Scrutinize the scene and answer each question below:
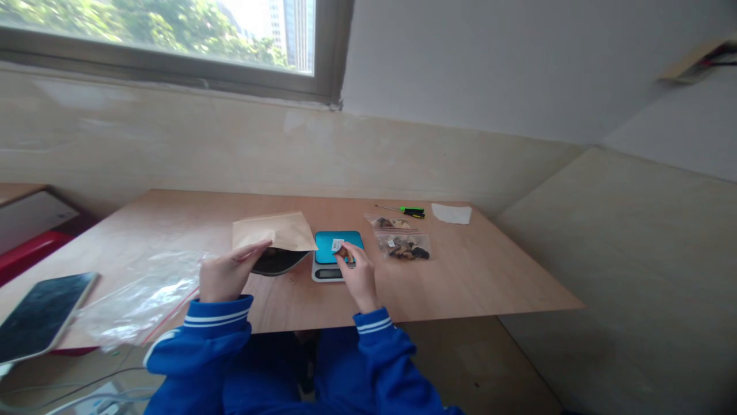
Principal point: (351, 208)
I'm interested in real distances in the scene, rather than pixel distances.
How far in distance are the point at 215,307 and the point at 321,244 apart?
272 mm

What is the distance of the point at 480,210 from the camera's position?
82.8 centimetres

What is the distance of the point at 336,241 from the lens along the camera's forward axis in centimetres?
49.6

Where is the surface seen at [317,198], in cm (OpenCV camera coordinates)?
(-12.5, -4.9, 68.0)

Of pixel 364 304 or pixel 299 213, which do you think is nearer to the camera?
pixel 364 304

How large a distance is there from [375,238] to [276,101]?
1.779ft

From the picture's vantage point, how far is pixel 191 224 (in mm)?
513

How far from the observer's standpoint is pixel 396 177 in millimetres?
651

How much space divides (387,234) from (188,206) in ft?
2.09

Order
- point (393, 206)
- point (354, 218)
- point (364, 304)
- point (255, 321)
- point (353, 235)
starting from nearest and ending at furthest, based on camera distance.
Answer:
point (364, 304) → point (255, 321) → point (353, 235) → point (354, 218) → point (393, 206)

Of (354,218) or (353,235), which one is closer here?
(353,235)

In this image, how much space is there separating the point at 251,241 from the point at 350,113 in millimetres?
481

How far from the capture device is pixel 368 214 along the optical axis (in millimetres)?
633

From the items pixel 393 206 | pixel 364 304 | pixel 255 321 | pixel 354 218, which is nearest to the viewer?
pixel 364 304

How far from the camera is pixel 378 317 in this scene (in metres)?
0.30

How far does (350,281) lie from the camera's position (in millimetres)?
334

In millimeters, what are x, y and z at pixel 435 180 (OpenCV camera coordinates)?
(309, -140, 677)

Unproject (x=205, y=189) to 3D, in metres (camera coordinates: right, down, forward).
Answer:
(-0.517, -0.091, 0.650)

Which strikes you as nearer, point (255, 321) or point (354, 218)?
point (255, 321)

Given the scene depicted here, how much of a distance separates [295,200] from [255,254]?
0.39 meters

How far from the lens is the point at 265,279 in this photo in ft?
1.35

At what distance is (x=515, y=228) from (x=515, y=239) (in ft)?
0.20

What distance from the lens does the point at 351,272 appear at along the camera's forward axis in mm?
340
